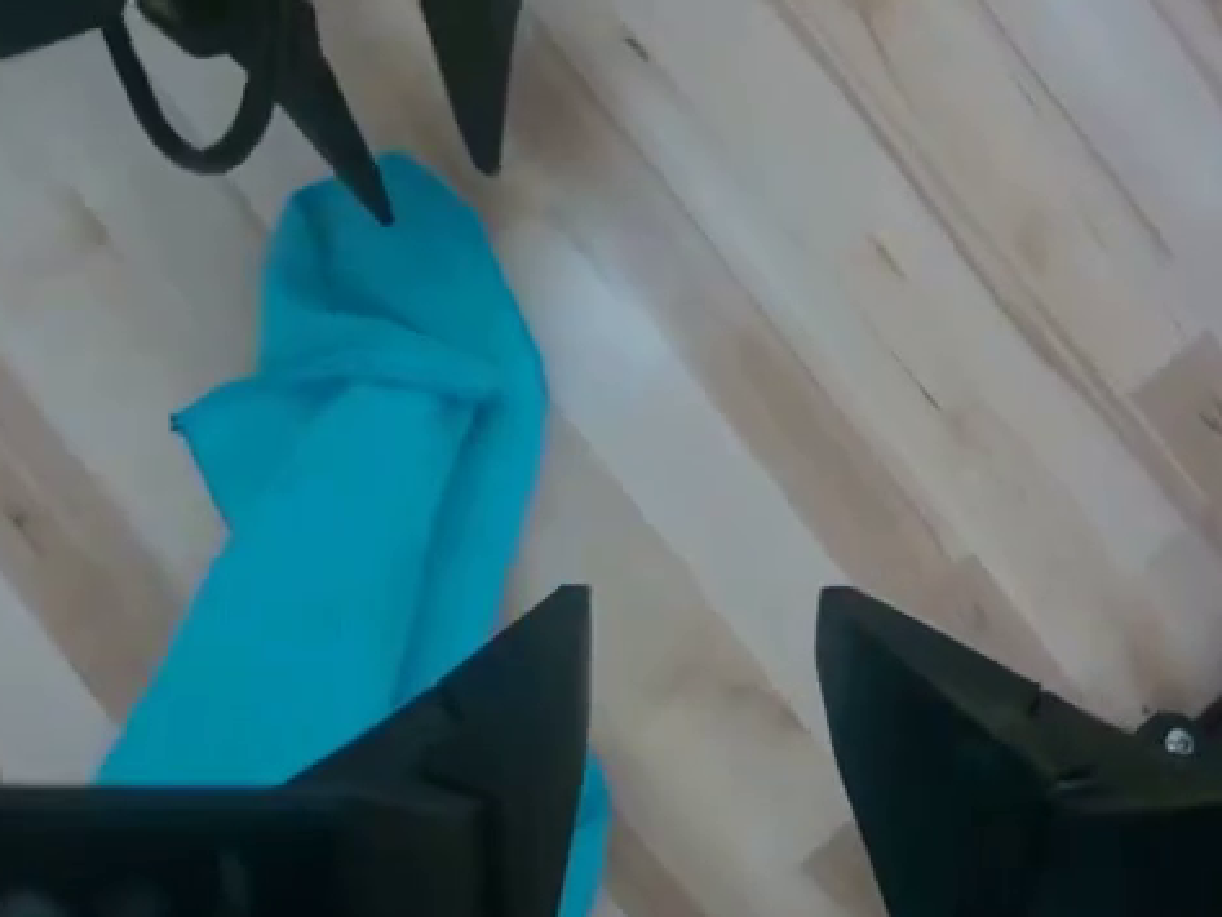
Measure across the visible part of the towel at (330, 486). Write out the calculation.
True span ≈ 10.8 cm
Edges: (195, 457), (521, 527)
Span in the image = √((521 − 195)² + (527 − 457)²) = 333 px
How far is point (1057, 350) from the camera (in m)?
0.32
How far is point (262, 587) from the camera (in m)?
0.25
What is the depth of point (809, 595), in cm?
29.6
